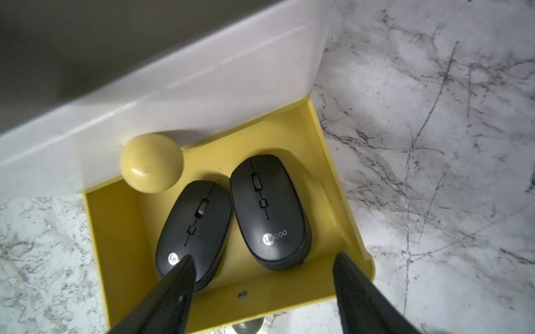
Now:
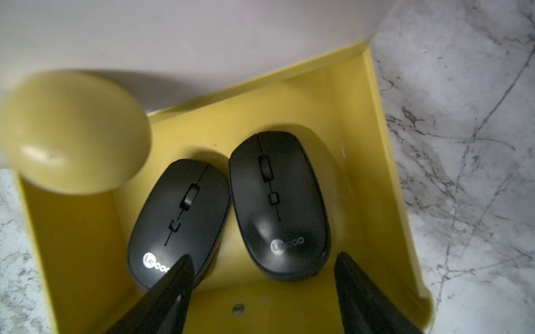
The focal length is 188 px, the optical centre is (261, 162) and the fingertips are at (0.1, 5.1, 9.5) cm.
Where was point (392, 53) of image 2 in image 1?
[344, 92]
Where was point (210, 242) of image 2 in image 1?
[218, 241]
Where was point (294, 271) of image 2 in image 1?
[282, 257]
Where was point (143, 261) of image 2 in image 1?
[168, 259]
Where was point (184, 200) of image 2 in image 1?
[198, 210]
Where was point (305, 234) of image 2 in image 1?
[288, 228]
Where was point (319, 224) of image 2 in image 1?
[297, 219]
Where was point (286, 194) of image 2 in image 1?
[272, 200]
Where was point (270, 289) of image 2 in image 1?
[268, 280]
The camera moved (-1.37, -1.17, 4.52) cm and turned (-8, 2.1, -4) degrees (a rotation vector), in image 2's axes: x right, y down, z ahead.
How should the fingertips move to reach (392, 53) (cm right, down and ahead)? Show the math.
Match in image 1: (344, 92)
Lens distortion: small
Corrected for the turn = (344, 92) rotated by (8, -2.1, 4) degrees = (347, 68)
Shift in x = 347 - 392 = -45 px
Pixels from centre = 347 - 261 = 86 px
Depth = (focal length · move right - pixels from centre · move ahead) / shift = (188 · (-1.37) - 86 · 4.52) / (-45) = (-257.56 - 388.72) / (-45) = -646.28 / (-45) = 14.4 cm
Right of the camera ≈ 10.1 cm
Down from the camera ≈ -7.8 cm
Offset = (right, down, depth) - fingertips = (10.1, -7.8, 14.4) - (0.1, 5.1, 9.5) = (10.0, -12.9, 4.9) cm
Would the fingertips close on that exact spot? no
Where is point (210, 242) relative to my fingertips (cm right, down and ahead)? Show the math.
Match in image 1: (218, 241)
Lens distortion: small
Corrected for the turn = (218, 241) rotated by (8, -2.1, 4) degrees = (208, 209)
Shift in y = 209 - 242 = -33 px
Pixels from centre = 209 - 162 = 47 px
Depth = (focal length · move down - pixels from centre · move ahead) / shift = (188 · (-1.17) - 47 · 4.52) / (-33) = (-219.96 - 212.44) / (-33) = -432.4 / (-33) = 13.1 cm
Right of the camera ≈ -3.6 cm
Down from the camera ≈ 5.2 cm
Offset = (right, down, depth) - fingertips = (-3.6, 5.2, 13.1) - (0.1, 5.1, 9.5) = (-3.7, 0.1, 3.6) cm
Would the fingertips close on that exact spot? no
